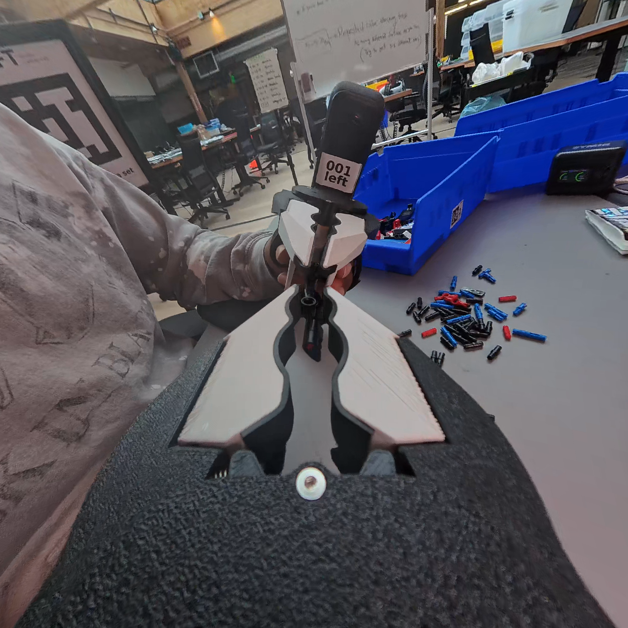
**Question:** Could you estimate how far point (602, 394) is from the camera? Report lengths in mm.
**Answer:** 188 mm

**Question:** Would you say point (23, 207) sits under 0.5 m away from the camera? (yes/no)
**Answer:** yes

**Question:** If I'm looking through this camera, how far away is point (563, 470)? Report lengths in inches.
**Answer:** 6.4 in

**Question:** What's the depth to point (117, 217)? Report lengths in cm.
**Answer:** 33.4 cm

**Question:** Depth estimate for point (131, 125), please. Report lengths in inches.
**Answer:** 176.2 in

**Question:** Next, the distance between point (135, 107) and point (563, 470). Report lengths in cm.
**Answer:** 666.8 cm

